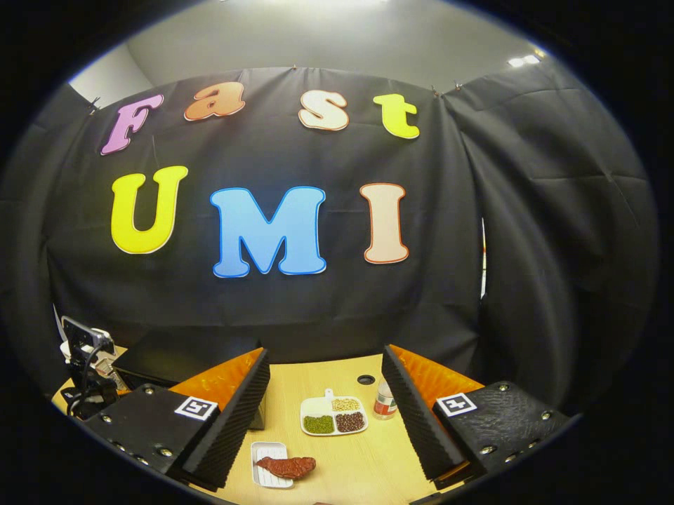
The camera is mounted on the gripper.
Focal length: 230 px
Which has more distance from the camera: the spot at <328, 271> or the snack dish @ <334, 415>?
The spot at <328, 271>.
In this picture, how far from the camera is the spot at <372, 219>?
68.6 cm.
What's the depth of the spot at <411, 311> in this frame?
74.0 cm.
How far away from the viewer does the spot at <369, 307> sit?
69.8 cm.
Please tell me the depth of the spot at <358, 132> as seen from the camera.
67.2 cm.
